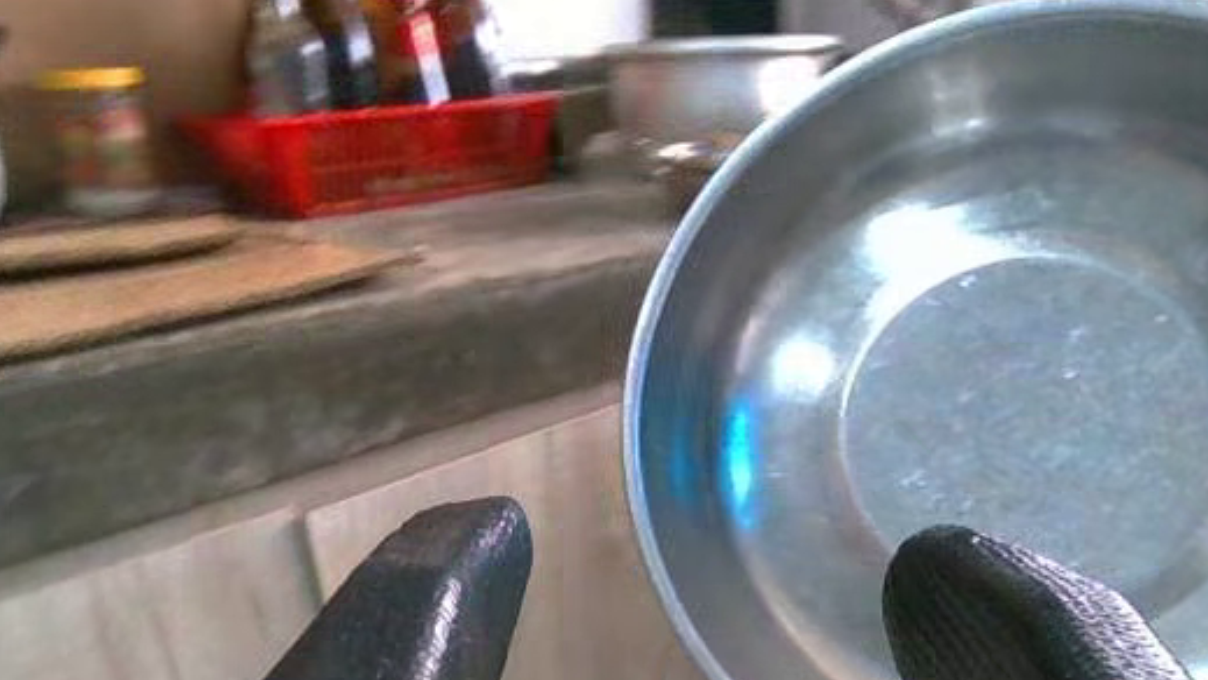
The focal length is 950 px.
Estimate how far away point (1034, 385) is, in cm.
19.2
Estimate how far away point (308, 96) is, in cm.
78.6
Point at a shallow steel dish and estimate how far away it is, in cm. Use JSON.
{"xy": [971, 292], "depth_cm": 19.6}
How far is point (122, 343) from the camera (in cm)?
43.1
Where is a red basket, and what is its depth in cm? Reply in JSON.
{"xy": [308, 164], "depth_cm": 77.0}
